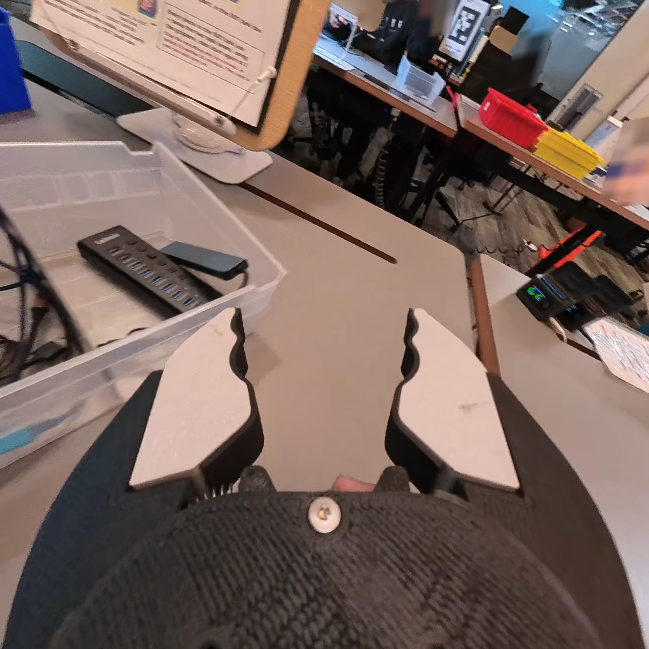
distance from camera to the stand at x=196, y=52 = 34 cm
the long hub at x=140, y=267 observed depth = 27 cm
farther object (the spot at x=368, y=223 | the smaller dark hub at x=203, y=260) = the spot at x=368, y=223
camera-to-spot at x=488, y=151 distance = 139 cm
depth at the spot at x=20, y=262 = 23 cm
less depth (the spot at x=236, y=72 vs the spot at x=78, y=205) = the spot at x=78, y=205
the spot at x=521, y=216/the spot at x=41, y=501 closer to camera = the spot at x=41, y=501
